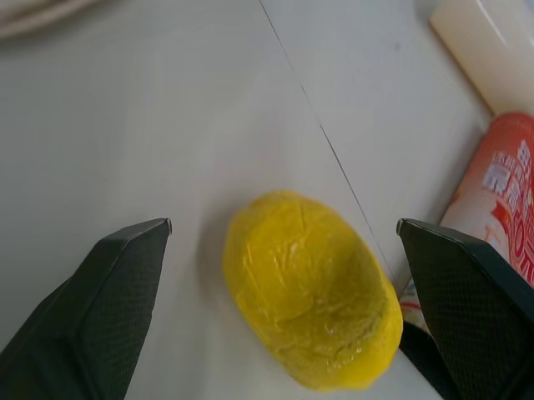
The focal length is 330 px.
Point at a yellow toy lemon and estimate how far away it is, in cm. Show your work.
Pixel: (310, 292)
Edges: (257, 334), (368, 248)
Apparent span = sqrt((368 - 257)**2 + (334 - 248)**2) = 140 px
Physical span ~ 4.4 cm
Depth = focal length * physical span / apparent span = 330 * 4.4 / 140 = 10.4 cm
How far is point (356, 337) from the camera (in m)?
0.094
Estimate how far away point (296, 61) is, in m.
0.192
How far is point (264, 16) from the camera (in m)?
0.190
